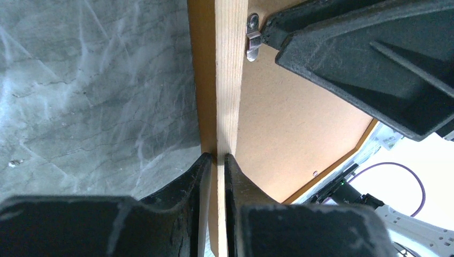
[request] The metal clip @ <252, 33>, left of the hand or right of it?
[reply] Right.
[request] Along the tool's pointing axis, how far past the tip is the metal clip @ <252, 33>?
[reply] 1.0 in.
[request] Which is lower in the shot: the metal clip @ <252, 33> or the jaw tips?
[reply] The jaw tips.
